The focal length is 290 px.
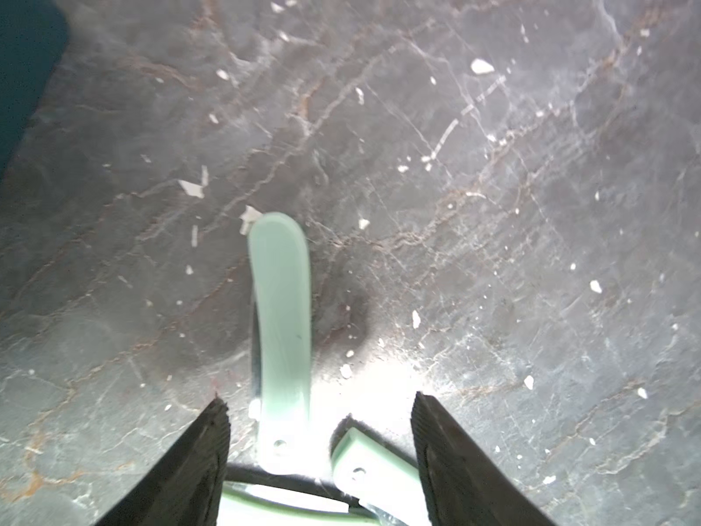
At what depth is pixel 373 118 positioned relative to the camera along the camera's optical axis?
0.380 feet

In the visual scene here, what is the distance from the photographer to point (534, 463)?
5.91 inches

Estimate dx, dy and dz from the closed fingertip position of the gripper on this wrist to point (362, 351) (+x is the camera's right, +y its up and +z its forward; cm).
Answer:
(1.4, 1.2, 3.1)

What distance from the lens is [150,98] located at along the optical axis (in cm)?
9.9

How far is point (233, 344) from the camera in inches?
4.59

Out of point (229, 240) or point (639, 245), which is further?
point (639, 245)

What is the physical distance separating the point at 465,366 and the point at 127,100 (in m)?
0.169

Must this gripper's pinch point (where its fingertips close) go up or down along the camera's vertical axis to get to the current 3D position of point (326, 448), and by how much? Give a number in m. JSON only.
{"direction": "down", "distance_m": 0.027}

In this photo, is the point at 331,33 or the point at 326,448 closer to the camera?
the point at 331,33

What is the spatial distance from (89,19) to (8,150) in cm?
5.3

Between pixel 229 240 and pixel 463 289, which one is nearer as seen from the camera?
pixel 229 240

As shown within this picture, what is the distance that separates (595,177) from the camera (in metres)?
0.137

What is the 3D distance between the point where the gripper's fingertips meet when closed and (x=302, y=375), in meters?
0.029

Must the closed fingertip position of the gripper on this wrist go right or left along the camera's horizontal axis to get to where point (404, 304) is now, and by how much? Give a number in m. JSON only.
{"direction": "right", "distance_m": 0.032}

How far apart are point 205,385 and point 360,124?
0.117 m

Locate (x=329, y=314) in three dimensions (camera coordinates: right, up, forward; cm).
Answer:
(-0.9, -2.0, 12.2)

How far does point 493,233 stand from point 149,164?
14.1 centimetres

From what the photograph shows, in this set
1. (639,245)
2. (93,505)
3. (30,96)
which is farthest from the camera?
(639,245)

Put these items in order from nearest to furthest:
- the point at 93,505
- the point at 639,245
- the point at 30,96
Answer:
the point at 30,96, the point at 93,505, the point at 639,245

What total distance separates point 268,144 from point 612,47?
0.147 meters

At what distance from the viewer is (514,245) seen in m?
0.134

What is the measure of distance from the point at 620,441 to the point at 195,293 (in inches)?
8.10

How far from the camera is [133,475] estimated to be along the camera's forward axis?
0.116 meters

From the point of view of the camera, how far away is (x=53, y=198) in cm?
9.7

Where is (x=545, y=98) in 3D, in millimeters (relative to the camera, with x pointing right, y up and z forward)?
(80, 64, 128)

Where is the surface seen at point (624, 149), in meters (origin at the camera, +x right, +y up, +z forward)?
(0.117, 0.046, 0.138)

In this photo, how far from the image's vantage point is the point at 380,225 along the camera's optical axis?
4.80 inches
